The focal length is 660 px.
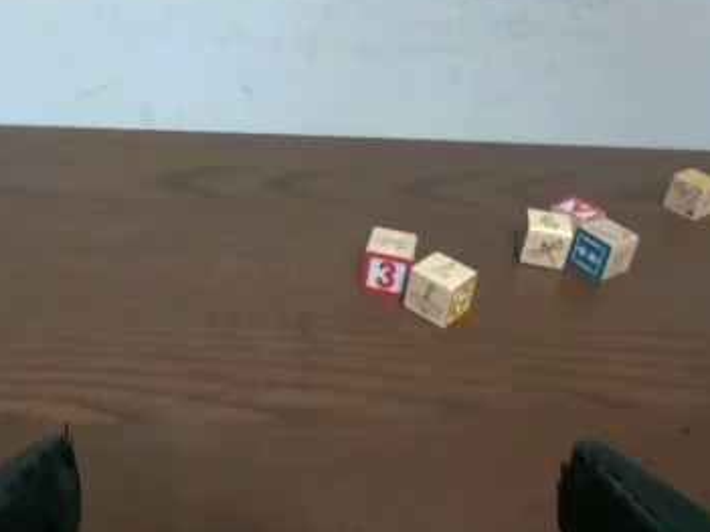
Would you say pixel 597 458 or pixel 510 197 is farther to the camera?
pixel 510 197

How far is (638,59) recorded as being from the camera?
617mm

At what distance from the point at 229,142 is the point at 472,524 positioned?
399 millimetres

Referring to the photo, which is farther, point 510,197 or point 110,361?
point 510,197

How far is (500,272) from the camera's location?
456 millimetres

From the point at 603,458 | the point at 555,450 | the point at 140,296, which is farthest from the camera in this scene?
the point at 140,296

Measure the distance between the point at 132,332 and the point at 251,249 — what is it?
10.8cm

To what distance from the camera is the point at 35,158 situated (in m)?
0.51

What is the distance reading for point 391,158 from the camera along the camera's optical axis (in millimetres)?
587

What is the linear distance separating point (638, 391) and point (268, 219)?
0.27 metres

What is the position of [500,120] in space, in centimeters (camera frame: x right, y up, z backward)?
(13.8, 13.9, -62.8)

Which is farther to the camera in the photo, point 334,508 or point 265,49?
point 265,49

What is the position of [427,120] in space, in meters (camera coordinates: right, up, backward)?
(0.067, 0.137, -0.616)

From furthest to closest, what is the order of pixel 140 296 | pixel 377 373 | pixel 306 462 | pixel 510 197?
1. pixel 510 197
2. pixel 140 296
3. pixel 377 373
4. pixel 306 462

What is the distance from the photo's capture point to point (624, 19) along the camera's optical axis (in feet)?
1.95

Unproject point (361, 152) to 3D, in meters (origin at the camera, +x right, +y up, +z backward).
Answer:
(0.005, 0.103, -0.593)

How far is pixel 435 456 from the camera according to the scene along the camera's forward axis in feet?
1.04

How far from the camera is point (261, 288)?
0.41m

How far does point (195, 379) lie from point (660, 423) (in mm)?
244

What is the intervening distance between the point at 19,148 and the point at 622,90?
54.8cm

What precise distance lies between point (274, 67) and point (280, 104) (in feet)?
0.11

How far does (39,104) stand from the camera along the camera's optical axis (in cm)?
55.0

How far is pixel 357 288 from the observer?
42.1 centimetres
